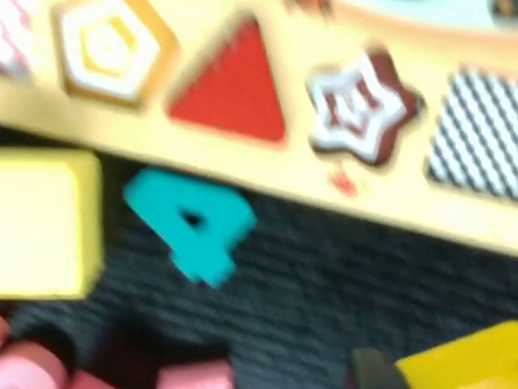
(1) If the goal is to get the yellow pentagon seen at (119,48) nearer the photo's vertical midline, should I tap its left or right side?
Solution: left
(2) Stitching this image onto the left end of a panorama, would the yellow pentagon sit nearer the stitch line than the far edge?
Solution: no
